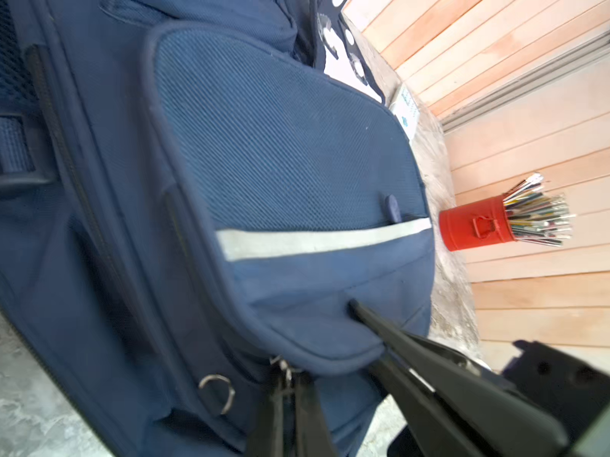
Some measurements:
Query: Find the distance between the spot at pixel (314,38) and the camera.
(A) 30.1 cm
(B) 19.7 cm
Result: (B) 19.7 cm
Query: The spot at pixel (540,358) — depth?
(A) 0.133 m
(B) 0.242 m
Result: (A) 0.133 m
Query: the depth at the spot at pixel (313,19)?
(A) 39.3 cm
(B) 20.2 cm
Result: (B) 20.2 cm
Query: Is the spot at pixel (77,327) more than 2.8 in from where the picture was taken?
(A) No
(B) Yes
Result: (B) Yes
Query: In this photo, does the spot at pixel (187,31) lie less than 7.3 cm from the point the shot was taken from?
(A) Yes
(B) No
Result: (B) No
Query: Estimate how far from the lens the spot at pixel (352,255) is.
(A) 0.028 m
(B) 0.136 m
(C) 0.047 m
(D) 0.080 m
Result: (B) 0.136 m
